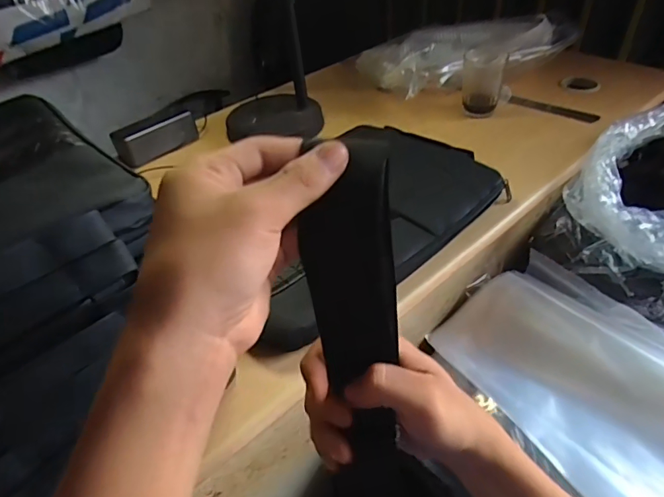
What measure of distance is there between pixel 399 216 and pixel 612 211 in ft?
0.874

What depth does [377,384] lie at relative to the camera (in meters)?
0.244

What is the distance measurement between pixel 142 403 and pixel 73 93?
4.056ft

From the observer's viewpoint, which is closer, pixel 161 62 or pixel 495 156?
pixel 495 156

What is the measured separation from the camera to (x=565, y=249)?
24.51 inches

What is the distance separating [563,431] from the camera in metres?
0.488

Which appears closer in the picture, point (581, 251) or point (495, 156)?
point (581, 251)

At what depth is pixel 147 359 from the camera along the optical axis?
16.5 centimetres

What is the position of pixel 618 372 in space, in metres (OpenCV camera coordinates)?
(0.331, 0.143, 0.513)

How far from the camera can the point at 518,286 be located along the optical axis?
62.4 centimetres

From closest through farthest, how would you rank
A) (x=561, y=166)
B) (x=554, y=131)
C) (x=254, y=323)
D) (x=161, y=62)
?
(x=254, y=323) → (x=561, y=166) → (x=554, y=131) → (x=161, y=62)

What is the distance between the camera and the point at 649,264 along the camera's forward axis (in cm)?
54.9

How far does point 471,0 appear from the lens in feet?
4.147

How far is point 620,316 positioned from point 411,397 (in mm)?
440

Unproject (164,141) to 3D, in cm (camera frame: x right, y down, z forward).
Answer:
(-27.4, -17.4, 72.4)

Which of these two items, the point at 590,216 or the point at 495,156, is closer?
the point at 590,216

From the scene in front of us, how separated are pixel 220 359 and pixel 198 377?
0.039 feet

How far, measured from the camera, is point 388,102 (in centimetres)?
81.5

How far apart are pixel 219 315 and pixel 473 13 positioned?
1384 millimetres

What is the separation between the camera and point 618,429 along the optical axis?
48.1 centimetres

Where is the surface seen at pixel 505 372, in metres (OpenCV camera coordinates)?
(0.217, 0.155, 0.555)

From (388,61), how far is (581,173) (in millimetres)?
418

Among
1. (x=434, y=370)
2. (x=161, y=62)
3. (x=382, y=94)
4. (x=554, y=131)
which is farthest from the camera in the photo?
(x=161, y=62)
